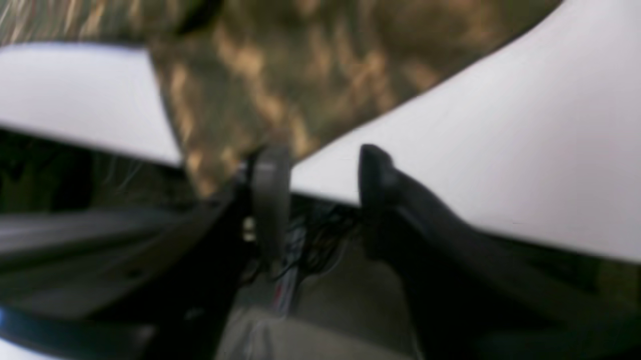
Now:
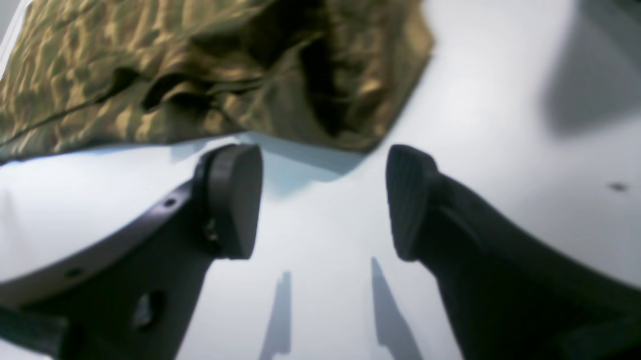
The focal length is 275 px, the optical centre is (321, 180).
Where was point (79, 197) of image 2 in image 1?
out of view
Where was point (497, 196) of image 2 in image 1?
out of view
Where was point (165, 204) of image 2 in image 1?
on the gripper
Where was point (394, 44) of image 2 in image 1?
out of view
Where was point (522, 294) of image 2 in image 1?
on the gripper
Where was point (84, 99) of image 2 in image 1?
out of view
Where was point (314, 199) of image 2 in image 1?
out of view
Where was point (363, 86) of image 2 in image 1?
out of view
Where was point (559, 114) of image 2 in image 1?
out of view
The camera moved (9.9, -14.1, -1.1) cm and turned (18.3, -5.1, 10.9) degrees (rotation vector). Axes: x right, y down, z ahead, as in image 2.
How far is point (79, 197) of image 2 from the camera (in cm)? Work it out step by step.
In image 1: out of view, so can't triangulate
Depth: about 29.7 cm
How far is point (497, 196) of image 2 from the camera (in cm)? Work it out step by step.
In image 1: out of view, so can't triangulate
Depth: about 16.7 cm
